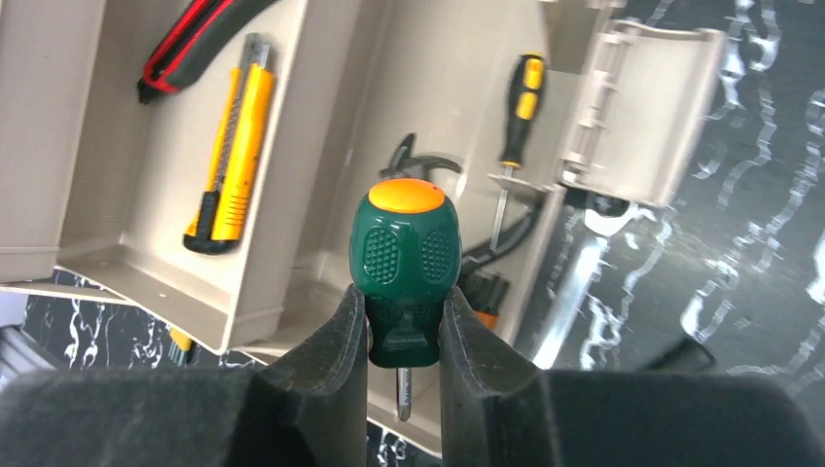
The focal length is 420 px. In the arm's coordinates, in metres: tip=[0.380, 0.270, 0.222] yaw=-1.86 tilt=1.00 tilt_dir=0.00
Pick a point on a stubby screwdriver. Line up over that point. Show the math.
Stubby screwdriver: pixel (406, 258)
Going straight down, the gripper lands at: (511, 275)
Offset right in the picture ≈ 0.014 m (measured in the arm's xy plane; from this camera angle, the point appears left of the landing spot)
Offset up in the picture ≈ 0.012 m
Picture right, in the arm's axes = (cos(yaw), sin(yaw)) = (cos(-1.86), sin(-1.86)) = (-0.285, -0.958)
Picture up, in the arm's axes = (-sin(yaw), cos(yaw)) = (0.958, -0.285)
Move = offset right · picture right + offset up · picture up = 0.014 · (-0.285, -0.958) + 0.012 · (0.958, -0.285) = (0.008, -0.017) m
Goal = tip + move = (0.380, 0.270) + (0.008, -0.017) = (0.388, 0.253) m
Distance to move = √(0.008² + (-0.017)²) = 0.019 m
Lined up before the move (within 0.02 m)? 0.019 < 0.02, so yes
